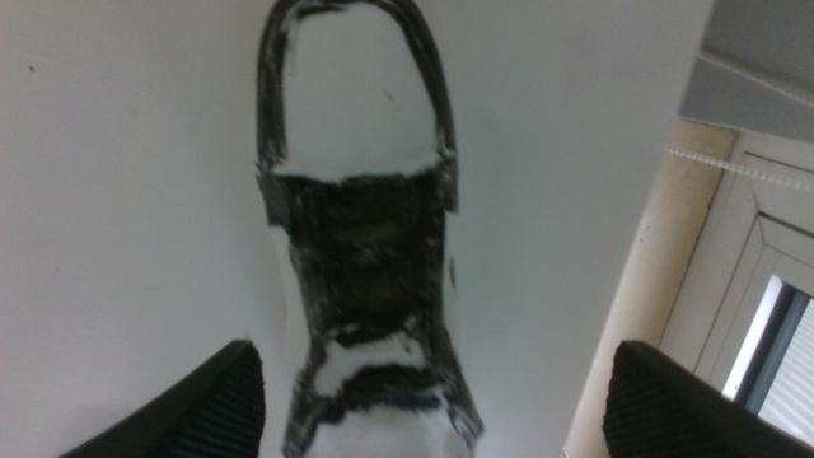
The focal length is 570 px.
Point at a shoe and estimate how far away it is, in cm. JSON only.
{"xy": [363, 242], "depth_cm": 13.0}
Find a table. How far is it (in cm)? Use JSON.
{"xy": [115, 191], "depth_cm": 16.6}
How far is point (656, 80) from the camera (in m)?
0.174
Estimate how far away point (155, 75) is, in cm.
15.9
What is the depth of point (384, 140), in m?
0.132
